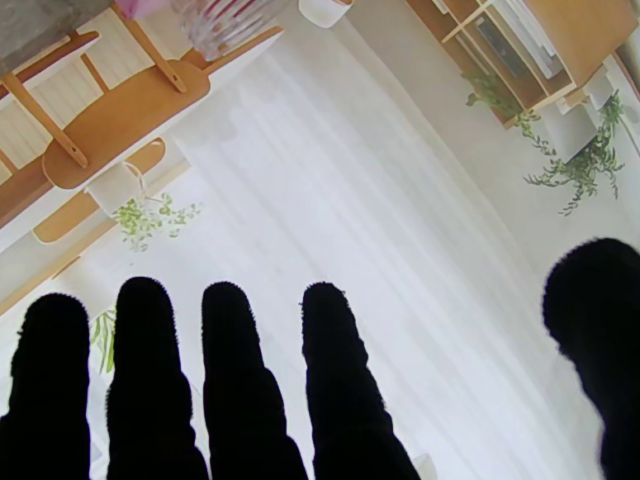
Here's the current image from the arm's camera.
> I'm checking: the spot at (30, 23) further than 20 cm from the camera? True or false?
true
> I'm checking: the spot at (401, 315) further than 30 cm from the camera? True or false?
true
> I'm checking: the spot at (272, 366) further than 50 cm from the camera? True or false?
false
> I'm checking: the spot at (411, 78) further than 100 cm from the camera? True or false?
false
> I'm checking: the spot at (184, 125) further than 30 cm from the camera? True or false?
true
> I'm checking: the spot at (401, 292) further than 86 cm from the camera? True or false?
false
